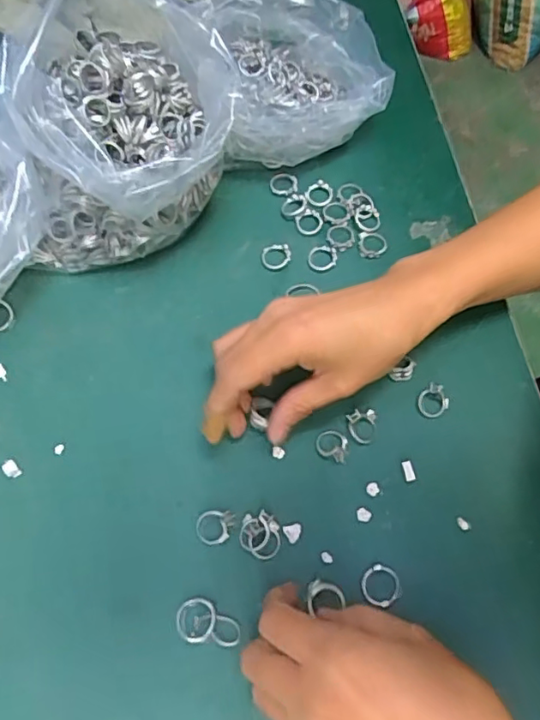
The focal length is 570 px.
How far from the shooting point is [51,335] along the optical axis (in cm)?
39.0

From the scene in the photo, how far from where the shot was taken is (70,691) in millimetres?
304

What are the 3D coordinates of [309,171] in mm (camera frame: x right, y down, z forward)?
(32, -146, 434)

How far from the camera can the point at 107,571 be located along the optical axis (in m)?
0.325

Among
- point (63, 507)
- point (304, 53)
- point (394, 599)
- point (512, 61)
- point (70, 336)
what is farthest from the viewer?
point (512, 61)

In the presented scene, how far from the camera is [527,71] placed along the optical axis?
5.093 feet

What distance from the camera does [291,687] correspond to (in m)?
0.242

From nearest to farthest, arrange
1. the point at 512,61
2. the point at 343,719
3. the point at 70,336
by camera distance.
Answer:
the point at 343,719
the point at 70,336
the point at 512,61

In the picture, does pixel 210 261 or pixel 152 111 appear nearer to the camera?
pixel 152 111

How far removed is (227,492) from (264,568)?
0.047m

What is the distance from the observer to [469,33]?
5.152 ft

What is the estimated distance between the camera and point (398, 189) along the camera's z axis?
1.409ft

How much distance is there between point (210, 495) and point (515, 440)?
0.185 m

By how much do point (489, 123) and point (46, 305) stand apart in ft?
4.872

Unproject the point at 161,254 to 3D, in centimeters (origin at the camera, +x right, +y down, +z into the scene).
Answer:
(-7.5, -7.5, 40.9)

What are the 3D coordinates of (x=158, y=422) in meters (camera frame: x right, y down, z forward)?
(-0.068, 0.037, 0.364)

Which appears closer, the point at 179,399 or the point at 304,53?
the point at 179,399

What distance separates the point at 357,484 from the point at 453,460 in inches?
2.36

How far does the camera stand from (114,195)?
0.334m

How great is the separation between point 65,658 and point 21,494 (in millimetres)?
91

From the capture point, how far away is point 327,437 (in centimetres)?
34.7

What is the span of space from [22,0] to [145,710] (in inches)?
18.87
